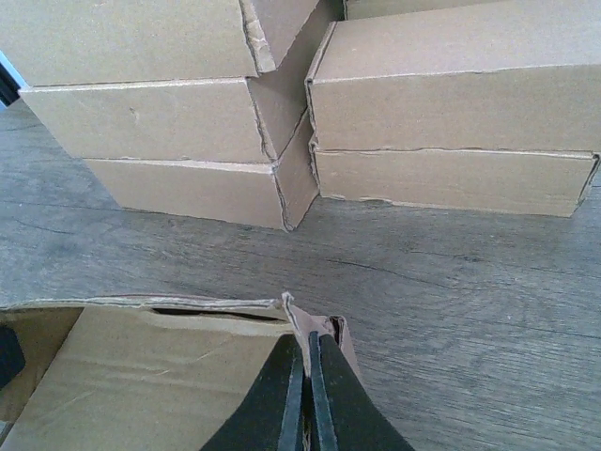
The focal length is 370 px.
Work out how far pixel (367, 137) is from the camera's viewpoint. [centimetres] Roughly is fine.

25 centimetres

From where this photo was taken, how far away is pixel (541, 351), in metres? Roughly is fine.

0.20 metres

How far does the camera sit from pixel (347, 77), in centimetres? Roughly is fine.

22 centimetres

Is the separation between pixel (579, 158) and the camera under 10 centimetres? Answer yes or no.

no

